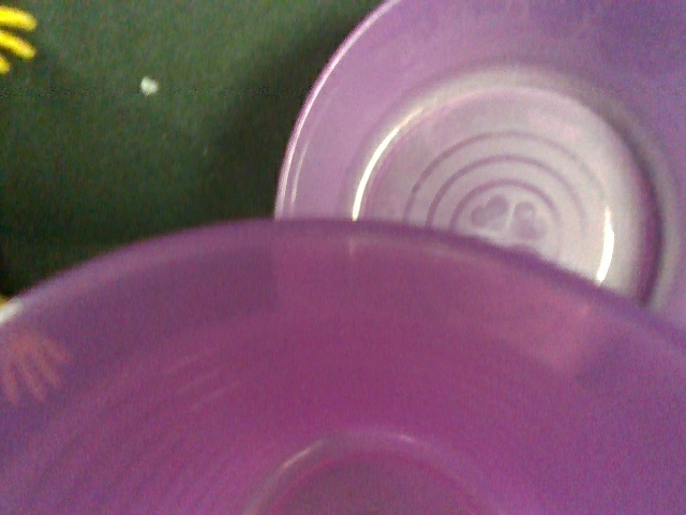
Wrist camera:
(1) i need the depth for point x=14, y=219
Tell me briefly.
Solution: Relative to the camera, point x=14, y=219 sits at a depth of 0.183 metres.
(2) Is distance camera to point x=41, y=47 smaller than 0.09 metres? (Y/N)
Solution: N
